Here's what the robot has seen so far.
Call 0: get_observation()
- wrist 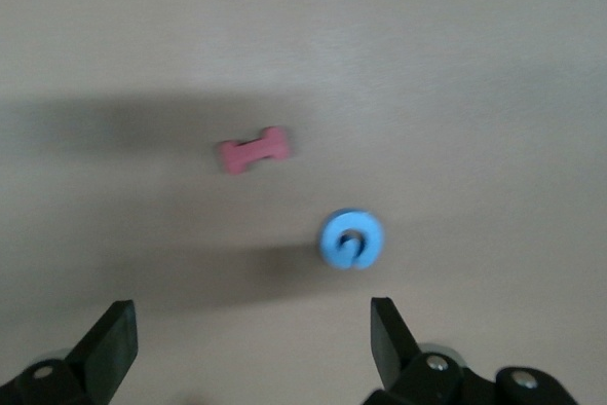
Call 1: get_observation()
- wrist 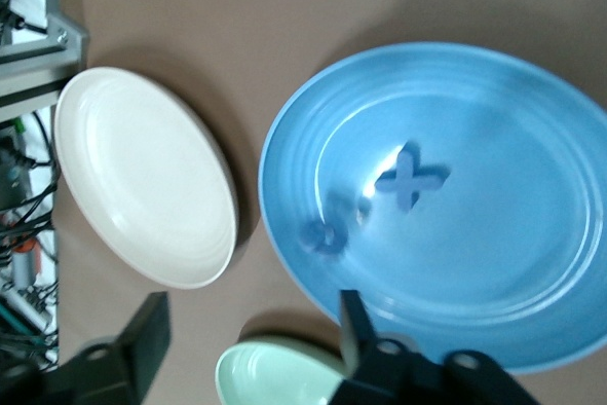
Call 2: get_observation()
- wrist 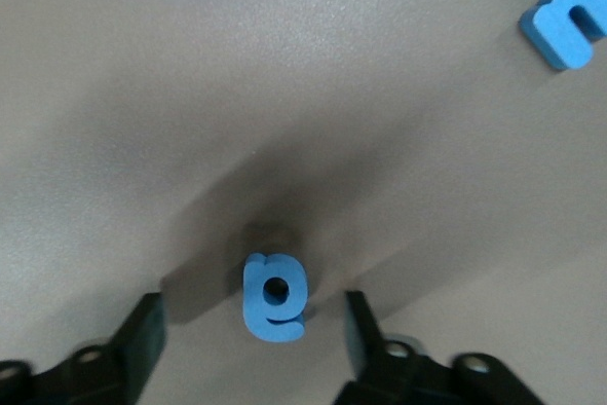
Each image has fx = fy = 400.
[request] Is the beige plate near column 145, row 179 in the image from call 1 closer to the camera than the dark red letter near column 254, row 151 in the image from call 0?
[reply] No.
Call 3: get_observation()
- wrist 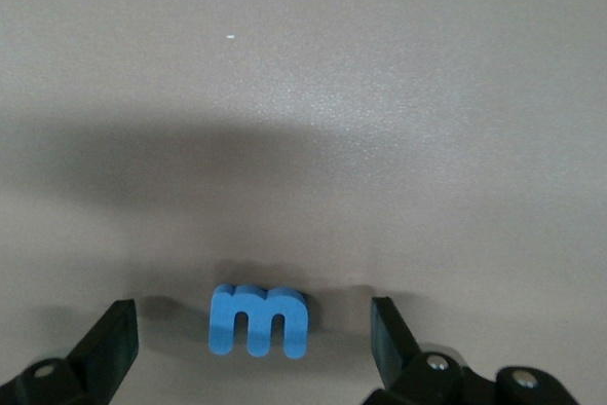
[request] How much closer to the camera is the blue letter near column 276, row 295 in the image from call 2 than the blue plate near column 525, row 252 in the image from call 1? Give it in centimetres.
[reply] 6.6 cm.
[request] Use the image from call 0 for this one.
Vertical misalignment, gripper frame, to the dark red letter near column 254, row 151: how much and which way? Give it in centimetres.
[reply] 5.9 cm up.
